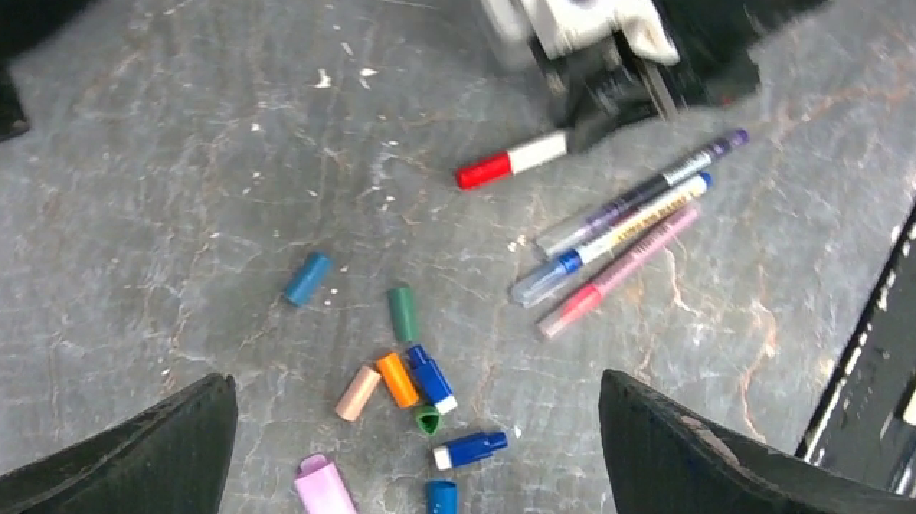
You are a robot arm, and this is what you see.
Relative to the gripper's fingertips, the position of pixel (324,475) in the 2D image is lower.
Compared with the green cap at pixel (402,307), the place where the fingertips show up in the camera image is lower.
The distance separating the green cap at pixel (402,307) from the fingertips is 19.6 cm.
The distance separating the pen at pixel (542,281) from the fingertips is 21.6 cm.
